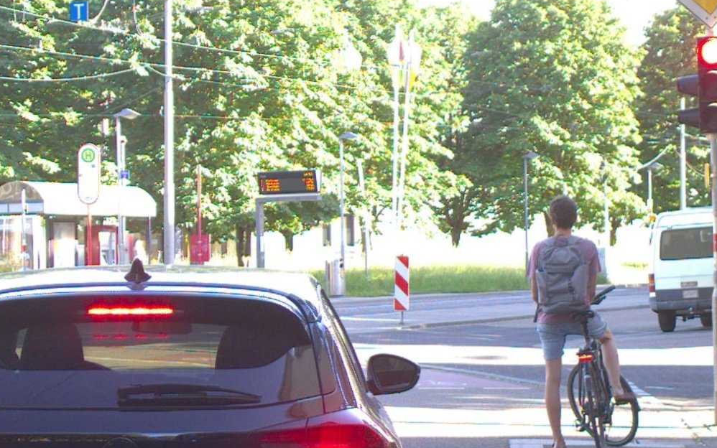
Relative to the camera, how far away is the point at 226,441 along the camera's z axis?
6.95 metres

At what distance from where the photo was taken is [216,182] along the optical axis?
250 ft

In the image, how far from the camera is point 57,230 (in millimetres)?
58840

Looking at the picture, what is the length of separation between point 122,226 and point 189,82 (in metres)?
12.5

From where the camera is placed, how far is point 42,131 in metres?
76.7

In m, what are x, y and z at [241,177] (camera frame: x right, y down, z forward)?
(-3.60, -1.41, 75.57)

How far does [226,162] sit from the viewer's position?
76.0 metres

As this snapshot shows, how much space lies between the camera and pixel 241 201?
76.2 metres

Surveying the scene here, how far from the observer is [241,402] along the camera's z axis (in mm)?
6981

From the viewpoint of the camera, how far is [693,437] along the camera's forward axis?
1986cm

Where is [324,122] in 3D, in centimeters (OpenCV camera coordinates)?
(-109, -320, 7795)

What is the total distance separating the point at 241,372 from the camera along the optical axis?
7189mm

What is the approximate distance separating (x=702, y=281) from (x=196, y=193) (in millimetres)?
33807

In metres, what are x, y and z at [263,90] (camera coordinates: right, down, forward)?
(-3.00, -4.15, 77.49)

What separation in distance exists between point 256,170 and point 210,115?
2.21 m
